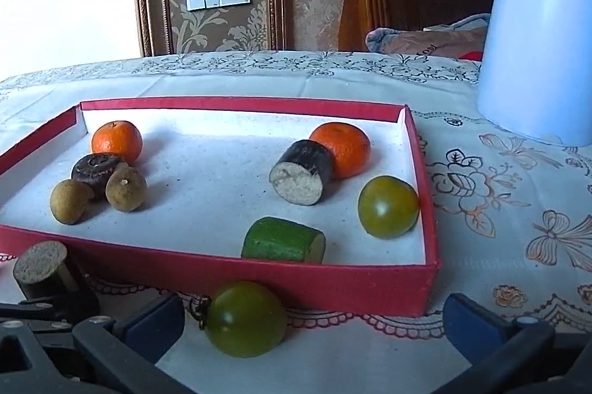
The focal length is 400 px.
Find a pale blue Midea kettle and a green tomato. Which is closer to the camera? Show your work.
Pale blue Midea kettle: pixel (551, 69), depth ≈ 32.1 cm
Green tomato: pixel (245, 319), depth ≈ 14.8 cm
Compare the depths: 14.8 < 32.1
Closer to the camera: green tomato
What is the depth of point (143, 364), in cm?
6.8
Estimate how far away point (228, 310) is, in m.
0.149
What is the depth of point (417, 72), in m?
0.529
